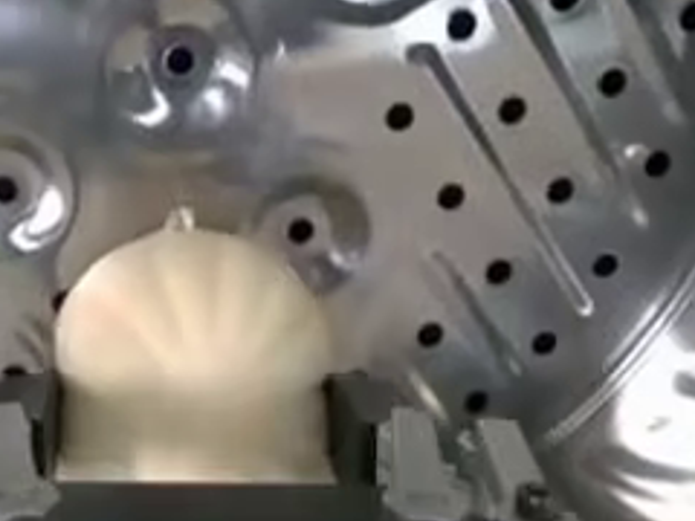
1. Looking at this photo, what's the depth of the bun at 192,371?
(1) 30.6 inches
(2) 8.5 inches
(3) 16.2 inches
2
2. What distance separates the spot at pixel 597,186 from the camera?
(1) 9.7 inches
(2) 3.6 inches
(3) 5.9 inches
1
3. How long would a straight line from the bun at 192,371 to the spot at pixel 383,432 be?
(1) 1.8 inches
(2) 0.9 inches
1
4. Camera distance of the spot at pixel 160,33?
(1) 8.0 inches
(2) 4.0 inches
1
